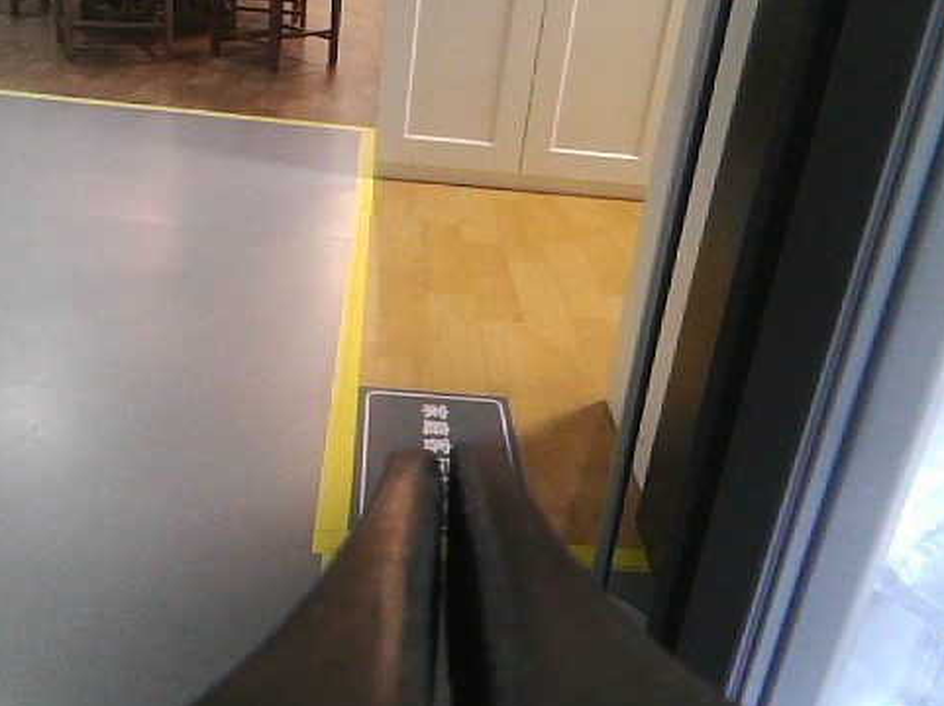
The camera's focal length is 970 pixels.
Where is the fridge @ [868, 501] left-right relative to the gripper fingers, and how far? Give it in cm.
21.7 to the right
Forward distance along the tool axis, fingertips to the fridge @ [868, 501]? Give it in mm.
305
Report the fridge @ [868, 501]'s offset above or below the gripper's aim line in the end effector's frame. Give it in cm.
20.5 down
